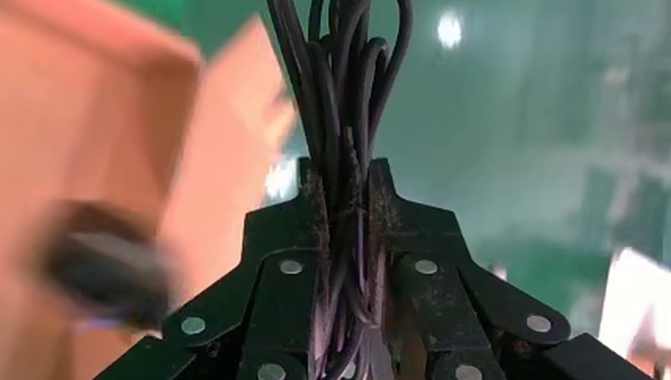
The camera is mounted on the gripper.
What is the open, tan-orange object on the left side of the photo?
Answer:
It looks like an open cardboard box.
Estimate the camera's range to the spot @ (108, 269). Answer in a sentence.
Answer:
From the viewpoint of this photo, the spot @ (108, 269) is 36.3 cm away.
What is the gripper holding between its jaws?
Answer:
A bundle of black cables
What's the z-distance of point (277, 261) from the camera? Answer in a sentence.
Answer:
The distance from the camera to point (277, 261) is 11.7 cm.
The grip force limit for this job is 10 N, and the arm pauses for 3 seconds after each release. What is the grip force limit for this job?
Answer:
10 N
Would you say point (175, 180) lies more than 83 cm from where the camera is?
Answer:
no
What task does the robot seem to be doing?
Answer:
Picking and moving items
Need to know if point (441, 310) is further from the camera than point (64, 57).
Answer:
no
